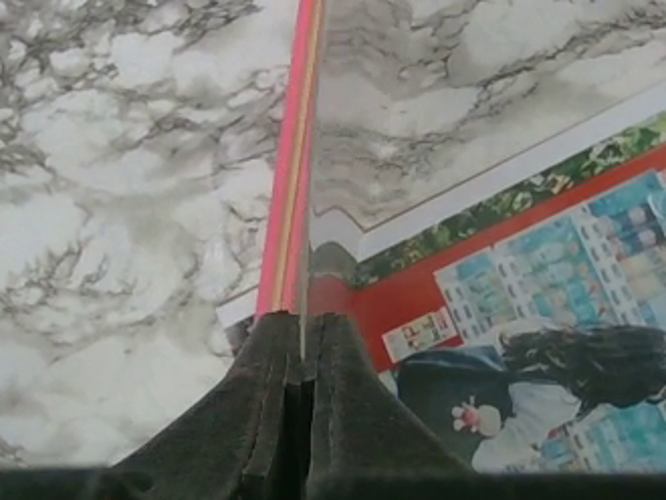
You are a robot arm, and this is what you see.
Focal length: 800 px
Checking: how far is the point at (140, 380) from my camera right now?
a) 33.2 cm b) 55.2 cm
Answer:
b)
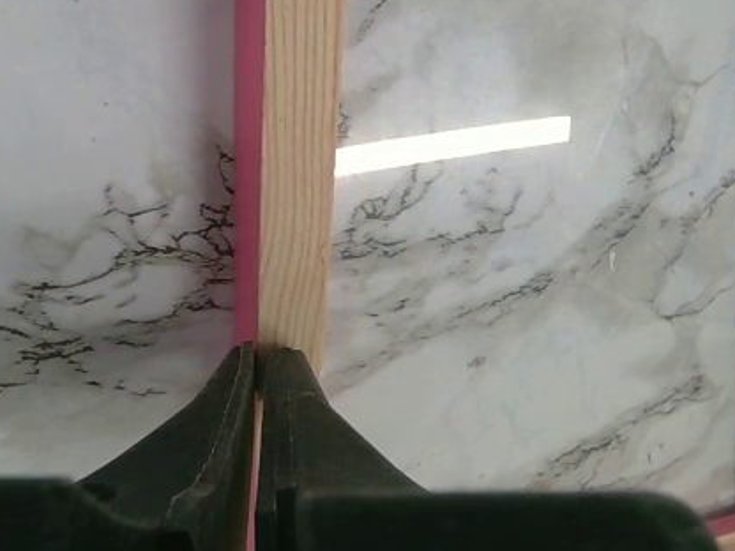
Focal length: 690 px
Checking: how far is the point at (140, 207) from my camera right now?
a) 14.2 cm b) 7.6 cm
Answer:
a)
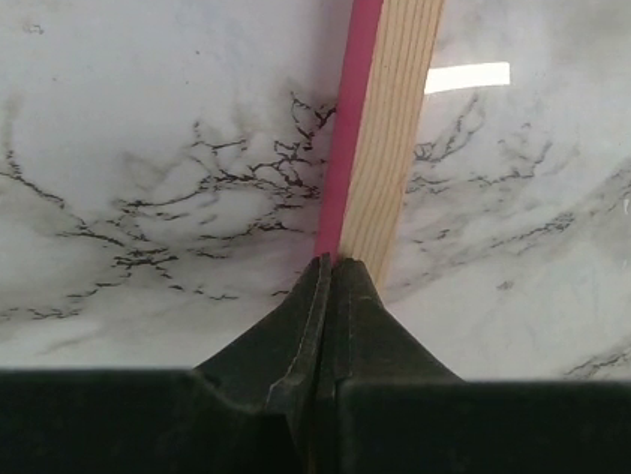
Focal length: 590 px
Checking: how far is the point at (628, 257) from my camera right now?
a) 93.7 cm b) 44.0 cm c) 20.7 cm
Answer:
c)
